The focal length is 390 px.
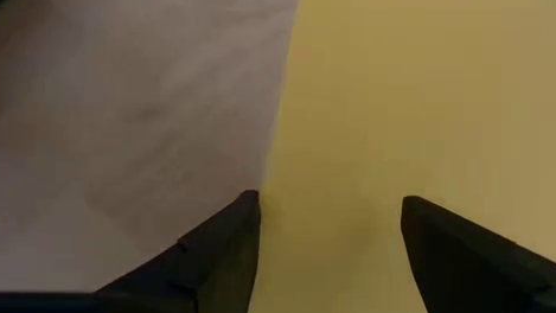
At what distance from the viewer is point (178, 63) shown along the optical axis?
9.6 centimetres

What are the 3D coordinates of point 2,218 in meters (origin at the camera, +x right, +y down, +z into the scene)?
(-0.062, 0.014, 0.089)

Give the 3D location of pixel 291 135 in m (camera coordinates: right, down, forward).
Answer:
(0.004, -0.006, 0.106)

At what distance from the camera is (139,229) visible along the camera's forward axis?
9.5 cm

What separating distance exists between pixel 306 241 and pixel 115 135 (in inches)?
2.28

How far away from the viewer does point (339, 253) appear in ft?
0.368

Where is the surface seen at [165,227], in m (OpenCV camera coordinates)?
(-0.028, 0.017, 0.097)

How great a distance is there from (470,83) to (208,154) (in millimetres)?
83

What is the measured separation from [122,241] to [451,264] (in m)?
0.075

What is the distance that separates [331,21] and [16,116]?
0.082 metres

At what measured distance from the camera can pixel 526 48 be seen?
0.120 meters

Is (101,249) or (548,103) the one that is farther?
(548,103)

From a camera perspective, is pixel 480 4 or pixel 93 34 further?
pixel 480 4

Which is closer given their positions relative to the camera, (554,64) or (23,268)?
(23,268)

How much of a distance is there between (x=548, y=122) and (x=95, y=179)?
0.139 m

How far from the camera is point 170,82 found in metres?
0.096

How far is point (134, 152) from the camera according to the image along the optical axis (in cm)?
9.5

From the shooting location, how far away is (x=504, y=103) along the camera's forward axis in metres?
0.120

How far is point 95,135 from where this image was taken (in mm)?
93

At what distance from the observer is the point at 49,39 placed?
9.0 centimetres
